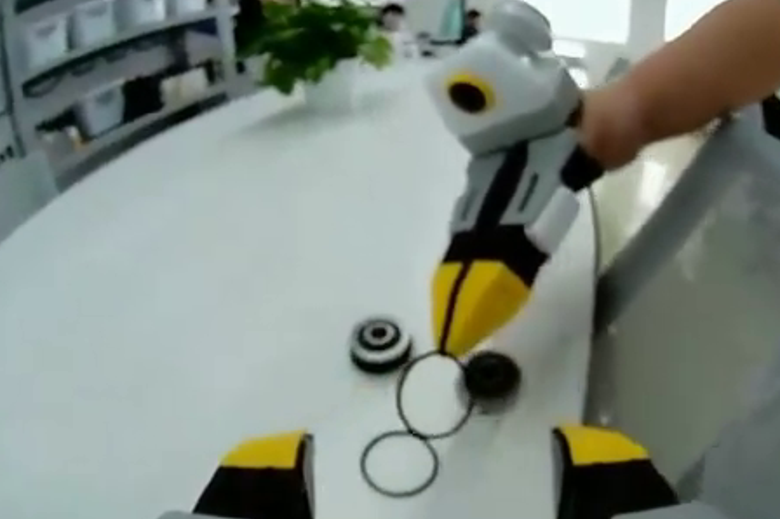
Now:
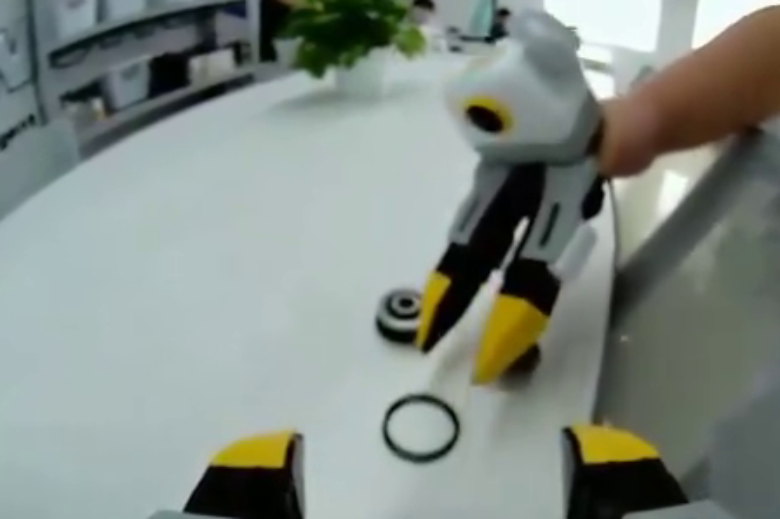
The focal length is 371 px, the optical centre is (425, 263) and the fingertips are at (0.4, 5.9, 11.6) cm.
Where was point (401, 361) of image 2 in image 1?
[377, 395]
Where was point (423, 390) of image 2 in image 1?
[401, 426]
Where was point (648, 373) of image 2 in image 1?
[639, 379]
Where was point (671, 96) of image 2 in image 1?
[649, 83]
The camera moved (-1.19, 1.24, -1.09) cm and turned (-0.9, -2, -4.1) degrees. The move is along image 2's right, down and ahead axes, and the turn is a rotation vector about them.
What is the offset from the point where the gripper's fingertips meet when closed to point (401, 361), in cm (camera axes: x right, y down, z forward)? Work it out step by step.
In image 1: (377, 395)
Lens distortion: too large to triangulate
Depth by eye ≈ 24.6 cm
Right of the camera ≈ -1.7 cm
Down from the camera ≈ 6.7 cm
Offset = (right, down, depth) − fingertips = (-1.7, 6.7, 24.6) − (0.4, 5.9, 11.6) = (-2.1, 0.8, 13.0) cm
Would the fingertips close on that exact spot? no
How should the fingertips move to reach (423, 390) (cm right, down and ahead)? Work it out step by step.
In image 1: (401, 426)
Lens distortion: too large to triangulate
Depth by eye ≈ 22.7 cm
Right of the camera ≈ -0.1 cm
Down from the camera ≈ 8.2 cm
Offset = (right, down, depth) − fingertips = (-0.1, 8.2, 22.7) − (0.4, 5.9, 11.6) = (-0.5, 2.3, 11.1) cm
Would the fingertips close on that exact spot? no
